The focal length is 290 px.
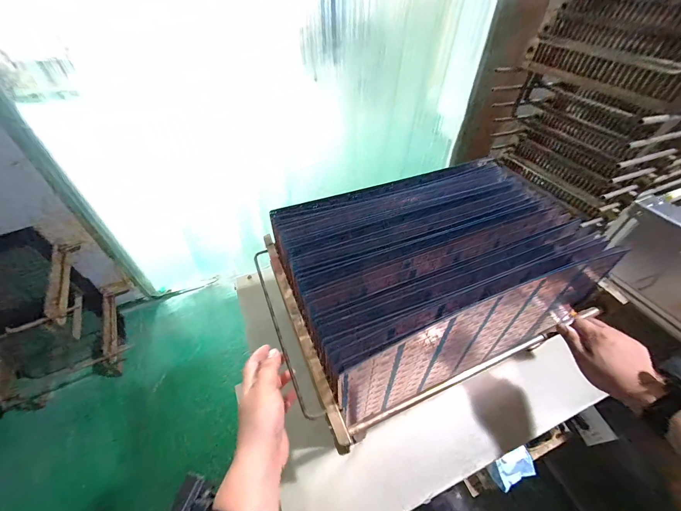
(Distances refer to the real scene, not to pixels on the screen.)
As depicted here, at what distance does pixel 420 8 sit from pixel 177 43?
3.469 ft

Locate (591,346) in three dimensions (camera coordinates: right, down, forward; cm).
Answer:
(38.6, 14.0, 45.0)

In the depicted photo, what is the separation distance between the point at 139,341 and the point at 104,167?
0.88 m

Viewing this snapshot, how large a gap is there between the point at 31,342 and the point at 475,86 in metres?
2.62

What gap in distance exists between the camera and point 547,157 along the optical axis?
1.00 meters

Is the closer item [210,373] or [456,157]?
[210,373]

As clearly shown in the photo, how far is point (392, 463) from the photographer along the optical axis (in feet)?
1.75

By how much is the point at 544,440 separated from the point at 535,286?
0.56 m

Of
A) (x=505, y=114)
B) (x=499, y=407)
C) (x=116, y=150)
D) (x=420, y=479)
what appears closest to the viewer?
(x=420, y=479)

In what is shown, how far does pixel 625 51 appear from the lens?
698 millimetres

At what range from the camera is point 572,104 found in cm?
90.2

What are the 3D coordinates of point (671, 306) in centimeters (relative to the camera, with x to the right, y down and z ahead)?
(71.8, 11.1, 63.6)

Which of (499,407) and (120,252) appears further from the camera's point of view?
(120,252)

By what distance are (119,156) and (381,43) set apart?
50.66 inches

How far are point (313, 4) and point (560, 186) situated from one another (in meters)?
1.15

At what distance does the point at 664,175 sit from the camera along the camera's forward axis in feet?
2.71

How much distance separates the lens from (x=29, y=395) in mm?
1326

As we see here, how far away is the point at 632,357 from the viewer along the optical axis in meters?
0.43

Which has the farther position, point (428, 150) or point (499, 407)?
point (428, 150)

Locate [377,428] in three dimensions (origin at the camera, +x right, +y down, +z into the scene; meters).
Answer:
(0.070, 0.333, 0.565)

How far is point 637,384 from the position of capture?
15.89 inches

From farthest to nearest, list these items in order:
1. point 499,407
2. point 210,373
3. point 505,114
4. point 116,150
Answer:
point 210,373
point 116,150
point 505,114
point 499,407

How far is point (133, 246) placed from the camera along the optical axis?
1.50 m
